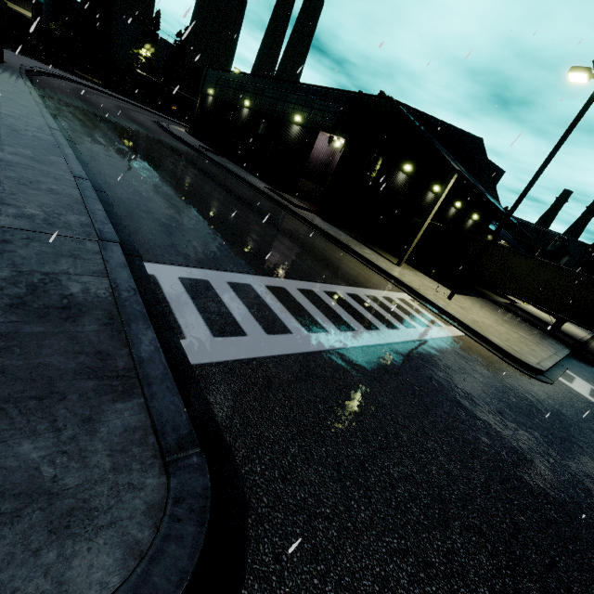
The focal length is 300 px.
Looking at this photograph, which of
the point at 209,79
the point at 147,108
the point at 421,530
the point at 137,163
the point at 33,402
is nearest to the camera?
the point at 33,402

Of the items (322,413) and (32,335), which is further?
(322,413)

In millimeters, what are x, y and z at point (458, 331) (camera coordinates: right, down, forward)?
(5985, 1294, 11039)

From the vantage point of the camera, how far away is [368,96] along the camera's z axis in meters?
18.5

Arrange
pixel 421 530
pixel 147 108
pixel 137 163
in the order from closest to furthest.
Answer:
pixel 421 530
pixel 137 163
pixel 147 108

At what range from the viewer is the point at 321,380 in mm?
4840

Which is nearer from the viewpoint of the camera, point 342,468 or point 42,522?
point 42,522

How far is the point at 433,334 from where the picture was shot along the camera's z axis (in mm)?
9508

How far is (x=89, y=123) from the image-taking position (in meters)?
16.3

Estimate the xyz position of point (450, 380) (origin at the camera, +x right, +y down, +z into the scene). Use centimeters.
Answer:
(360, 197, 696)

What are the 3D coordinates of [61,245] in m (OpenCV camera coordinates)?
(-3.64, -0.80, 4.59)

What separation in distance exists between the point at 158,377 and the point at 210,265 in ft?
13.3

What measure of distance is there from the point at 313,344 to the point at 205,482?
3507mm

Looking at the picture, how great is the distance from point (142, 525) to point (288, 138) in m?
26.4

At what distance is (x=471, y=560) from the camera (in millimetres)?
3188

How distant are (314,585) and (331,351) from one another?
12.1ft

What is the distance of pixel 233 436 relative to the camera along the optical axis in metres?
3.27

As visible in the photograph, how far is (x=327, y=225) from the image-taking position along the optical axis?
63.0 ft

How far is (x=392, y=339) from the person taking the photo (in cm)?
768

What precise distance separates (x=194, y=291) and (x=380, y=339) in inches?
177

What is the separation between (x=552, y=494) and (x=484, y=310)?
1294 centimetres

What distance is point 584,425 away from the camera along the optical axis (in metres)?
8.10
